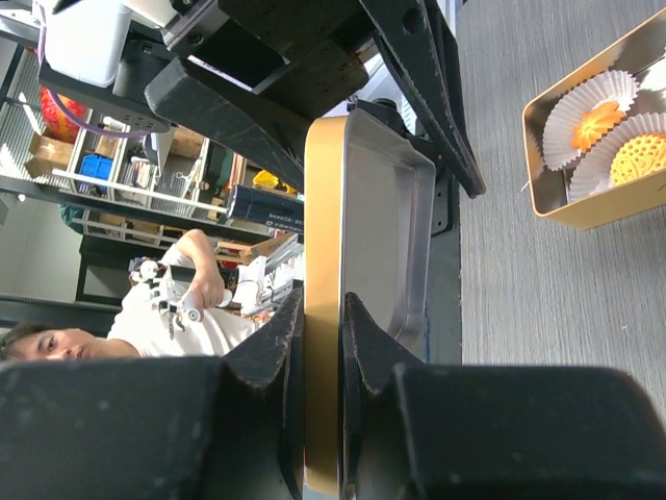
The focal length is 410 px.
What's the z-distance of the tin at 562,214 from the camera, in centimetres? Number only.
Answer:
32.4
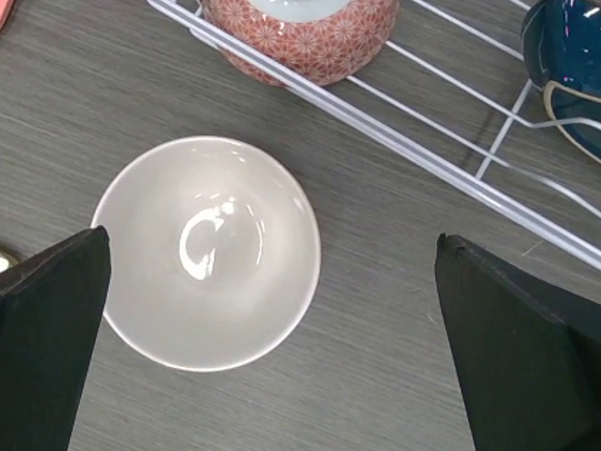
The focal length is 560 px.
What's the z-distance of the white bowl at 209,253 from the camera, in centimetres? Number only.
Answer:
33.3
